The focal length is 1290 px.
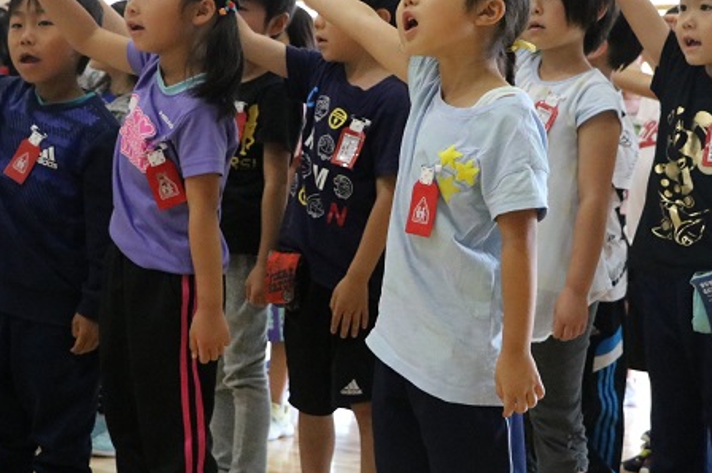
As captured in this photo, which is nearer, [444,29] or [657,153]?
[444,29]

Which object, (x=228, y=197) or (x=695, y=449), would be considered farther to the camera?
(x=228, y=197)

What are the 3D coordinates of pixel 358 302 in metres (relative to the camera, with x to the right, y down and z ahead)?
(0.01, 0.13, 2.58)

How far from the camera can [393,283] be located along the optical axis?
1964mm

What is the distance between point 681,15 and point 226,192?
1.21 meters

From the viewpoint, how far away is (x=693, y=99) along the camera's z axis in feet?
7.64

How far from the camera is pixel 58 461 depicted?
2.59 metres

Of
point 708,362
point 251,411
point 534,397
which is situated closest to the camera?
point 534,397

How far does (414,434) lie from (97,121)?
1026mm

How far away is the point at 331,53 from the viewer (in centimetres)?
269

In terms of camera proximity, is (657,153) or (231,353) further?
(231,353)

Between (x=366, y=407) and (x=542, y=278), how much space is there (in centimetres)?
49

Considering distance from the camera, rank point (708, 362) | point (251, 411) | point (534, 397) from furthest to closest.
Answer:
point (251, 411)
point (708, 362)
point (534, 397)

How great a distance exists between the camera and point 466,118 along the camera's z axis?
1.91 metres

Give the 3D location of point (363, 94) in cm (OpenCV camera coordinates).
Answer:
(1, -29, 265)

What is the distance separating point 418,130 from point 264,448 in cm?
125

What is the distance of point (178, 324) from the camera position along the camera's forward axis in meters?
2.33

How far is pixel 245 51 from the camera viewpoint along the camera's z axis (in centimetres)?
271

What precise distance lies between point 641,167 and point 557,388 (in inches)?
57.5

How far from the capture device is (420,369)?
1.89 metres

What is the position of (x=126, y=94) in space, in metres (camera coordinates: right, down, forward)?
(-0.61, -0.38, 3.49)

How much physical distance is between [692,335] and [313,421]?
923 mm

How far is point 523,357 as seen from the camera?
1.82 m
